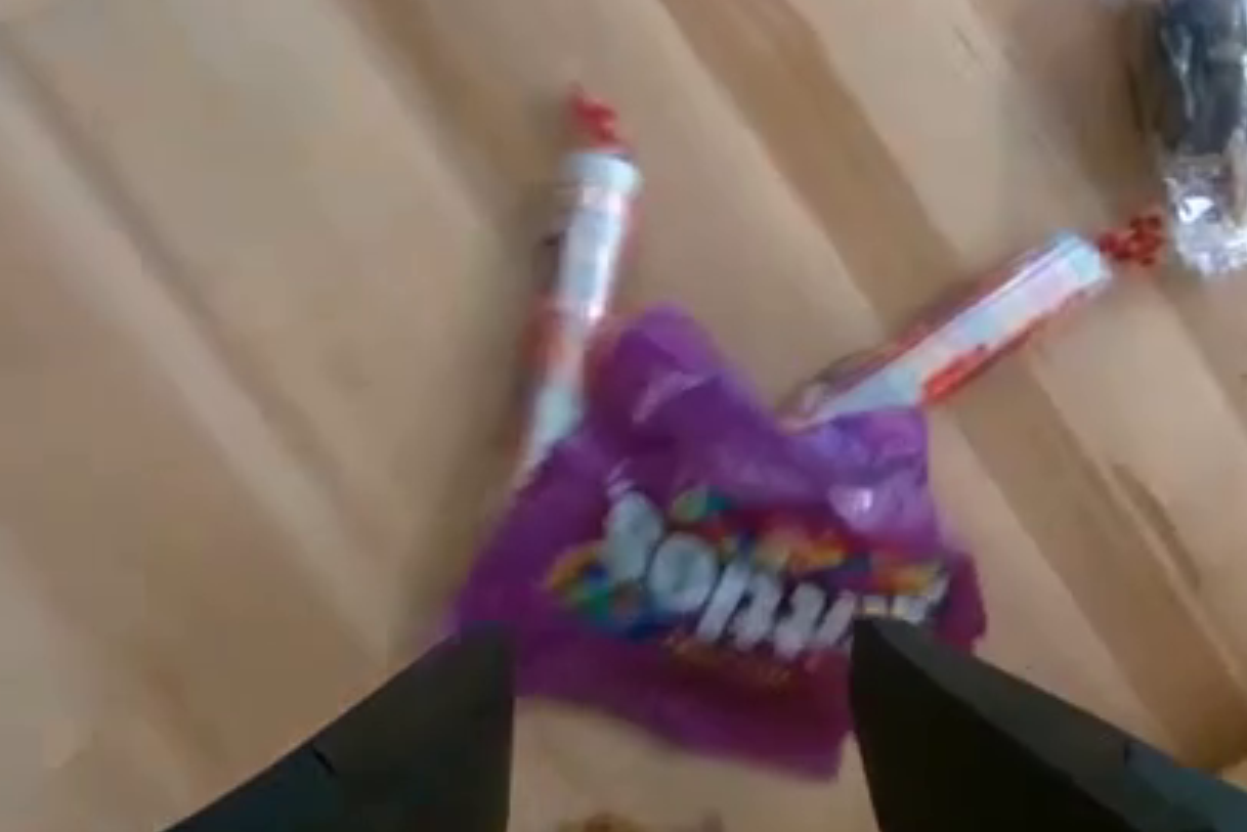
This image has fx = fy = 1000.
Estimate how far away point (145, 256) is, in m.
0.152
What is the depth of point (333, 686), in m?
0.158
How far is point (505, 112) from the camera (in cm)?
15.7
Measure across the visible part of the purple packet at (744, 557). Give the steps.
Physical span ≈ 5.5 cm
Edges: (668, 744), (799, 423)
Span in the image = sqrt((799 - 668)^2 + (744 - 423)^2) = 347 px
